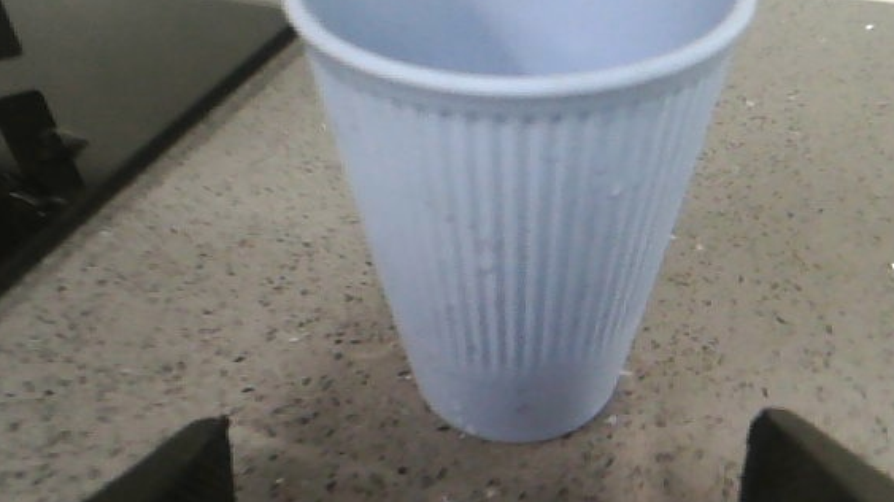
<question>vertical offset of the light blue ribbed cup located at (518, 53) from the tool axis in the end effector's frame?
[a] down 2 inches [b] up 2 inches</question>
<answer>[b]</answer>
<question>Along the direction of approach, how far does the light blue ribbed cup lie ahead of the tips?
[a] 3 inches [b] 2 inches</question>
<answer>[a]</answer>
